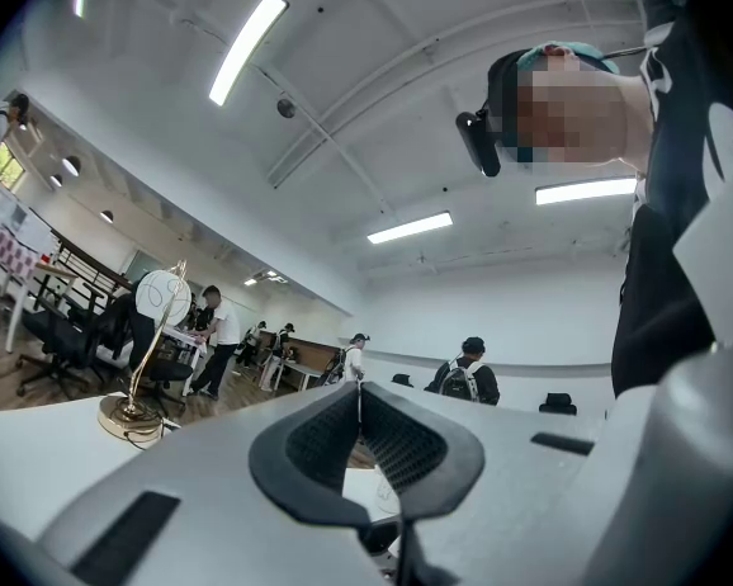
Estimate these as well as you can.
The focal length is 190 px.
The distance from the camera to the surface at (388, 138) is 75.2 inches.
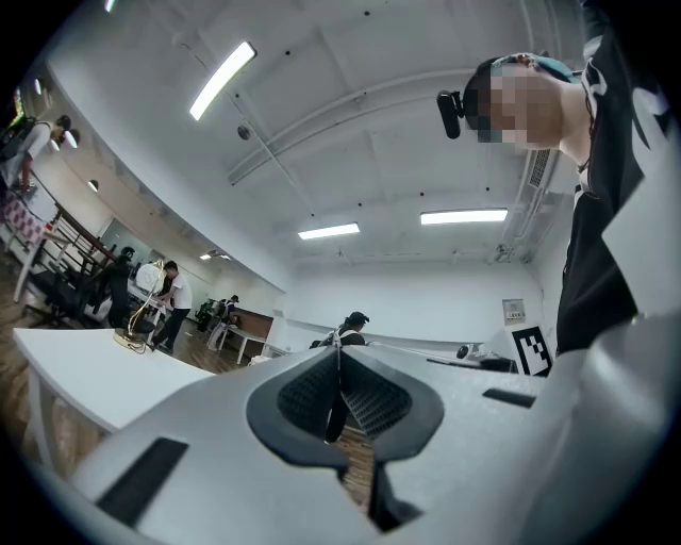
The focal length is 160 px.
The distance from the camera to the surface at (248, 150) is 86.7 inches.
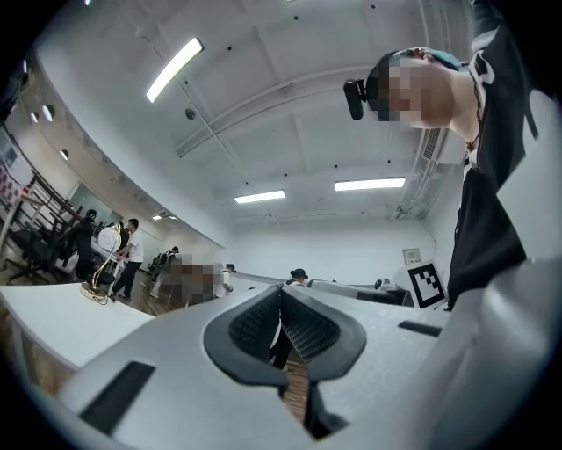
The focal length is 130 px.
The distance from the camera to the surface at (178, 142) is 95.6 inches.
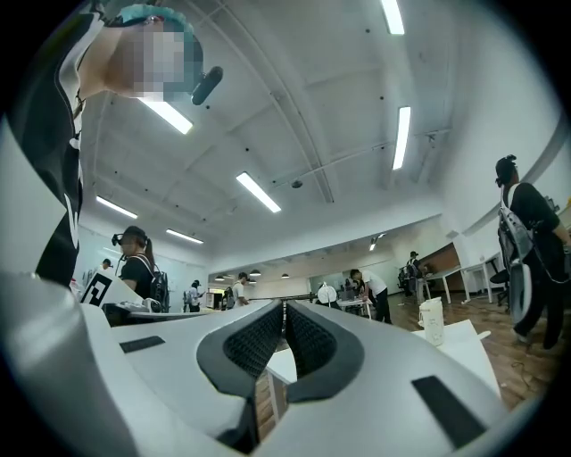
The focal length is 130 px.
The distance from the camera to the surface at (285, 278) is 212.4 inches.
